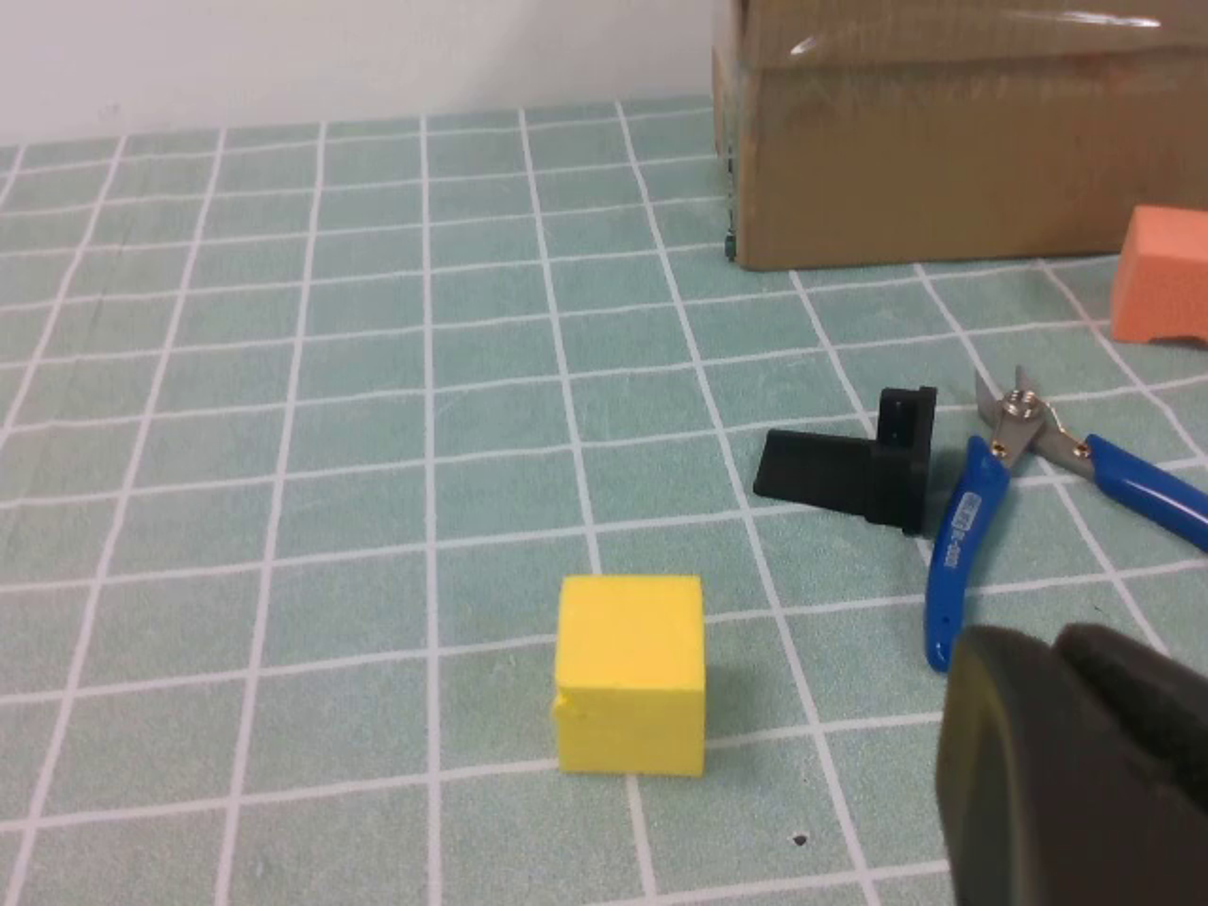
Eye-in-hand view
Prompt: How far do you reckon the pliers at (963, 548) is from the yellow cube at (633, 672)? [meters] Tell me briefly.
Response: They're about 0.116 m apart.

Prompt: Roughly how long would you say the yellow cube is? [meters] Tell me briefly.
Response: I make the yellow cube about 0.048 m.

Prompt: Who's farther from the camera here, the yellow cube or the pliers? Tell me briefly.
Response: The pliers are further away.

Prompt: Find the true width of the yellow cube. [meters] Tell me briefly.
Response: About 0.034 m.

